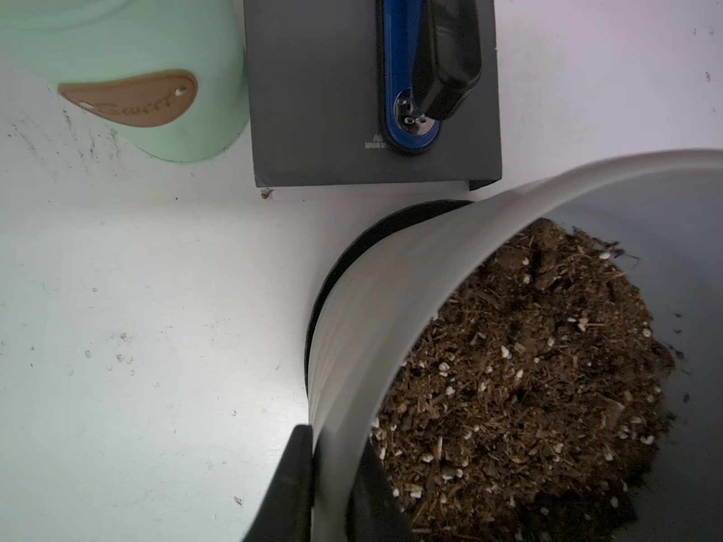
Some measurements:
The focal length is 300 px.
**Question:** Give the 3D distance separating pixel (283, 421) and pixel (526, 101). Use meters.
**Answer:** about 0.320 meters

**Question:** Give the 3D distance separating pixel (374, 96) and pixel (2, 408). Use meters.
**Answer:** about 0.333 meters

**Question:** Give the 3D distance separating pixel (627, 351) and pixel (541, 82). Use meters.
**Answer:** about 0.220 meters

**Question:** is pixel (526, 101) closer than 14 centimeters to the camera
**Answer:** no

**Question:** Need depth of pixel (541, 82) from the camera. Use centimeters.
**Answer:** about 27.5 centimeters

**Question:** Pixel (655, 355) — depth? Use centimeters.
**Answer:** about 16.3 centimeters

